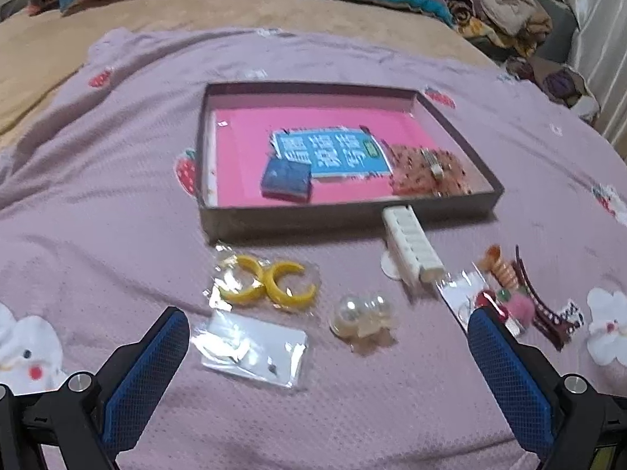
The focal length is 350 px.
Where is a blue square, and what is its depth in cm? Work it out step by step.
Location: (285, 180)
Edge pixels: (262, 175), (311, 182)
Size in pixels = √((311 − 262)² + (182 − 175)²) = 49 px
Actual size ≈ 4.4 cm
Distance = focal length × actual size ÷ size in pixels = 350 × 4.4 ÷ 49 = 31.4 cm
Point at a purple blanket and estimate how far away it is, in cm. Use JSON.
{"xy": [76, 238], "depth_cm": 24.3}
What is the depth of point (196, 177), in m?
0.27
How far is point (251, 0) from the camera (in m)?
0.90
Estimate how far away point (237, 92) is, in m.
0.41
